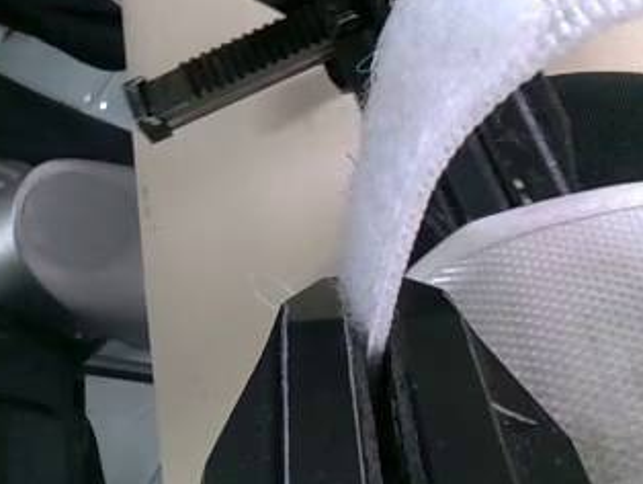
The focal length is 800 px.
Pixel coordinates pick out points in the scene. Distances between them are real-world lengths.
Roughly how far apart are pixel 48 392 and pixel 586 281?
0.296m

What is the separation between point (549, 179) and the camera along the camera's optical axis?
114 mm

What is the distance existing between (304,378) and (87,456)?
1.027 ft

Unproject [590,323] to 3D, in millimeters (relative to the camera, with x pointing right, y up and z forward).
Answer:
(33, -10, 100)

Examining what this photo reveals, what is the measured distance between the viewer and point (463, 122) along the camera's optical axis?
0.069 m

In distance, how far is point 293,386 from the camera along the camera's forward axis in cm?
7.1

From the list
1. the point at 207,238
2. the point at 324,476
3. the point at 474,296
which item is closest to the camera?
the point at 324,476

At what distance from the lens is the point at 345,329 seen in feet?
0.265

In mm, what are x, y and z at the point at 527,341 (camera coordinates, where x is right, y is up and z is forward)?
(25, -12, 100)

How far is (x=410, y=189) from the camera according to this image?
74 millimetres

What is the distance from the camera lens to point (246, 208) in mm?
214

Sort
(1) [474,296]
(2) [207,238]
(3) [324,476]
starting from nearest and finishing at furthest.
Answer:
(3) [324,476], (1) [474,296], (2) [207,238]

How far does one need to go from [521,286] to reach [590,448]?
21mm

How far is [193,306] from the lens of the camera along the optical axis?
212mm

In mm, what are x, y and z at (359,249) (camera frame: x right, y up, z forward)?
(4, -1, 85)

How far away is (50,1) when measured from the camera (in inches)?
31.00

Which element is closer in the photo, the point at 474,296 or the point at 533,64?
the point at 533,64

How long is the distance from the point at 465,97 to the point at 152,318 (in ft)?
0.535

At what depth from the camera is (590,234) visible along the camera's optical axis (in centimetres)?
10.3

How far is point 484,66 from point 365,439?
0.033 metres

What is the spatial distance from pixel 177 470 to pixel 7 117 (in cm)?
65.7

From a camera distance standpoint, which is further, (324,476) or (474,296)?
(474,296)

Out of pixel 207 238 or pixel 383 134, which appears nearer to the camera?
pixel 383 134
